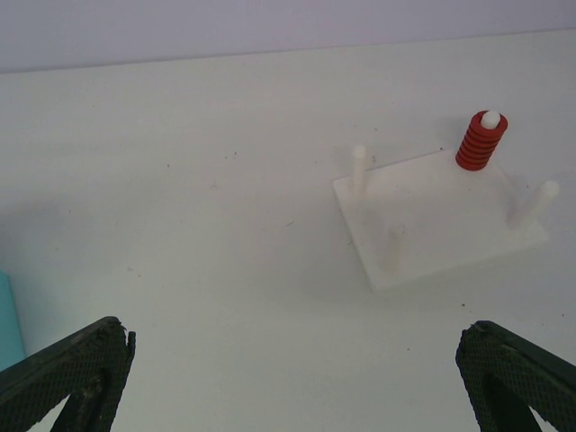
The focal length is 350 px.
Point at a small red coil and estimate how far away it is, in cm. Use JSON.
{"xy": [479, 144], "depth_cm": 31.7}
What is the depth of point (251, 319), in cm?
31.2
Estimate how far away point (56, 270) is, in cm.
36.1
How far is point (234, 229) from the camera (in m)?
0.363
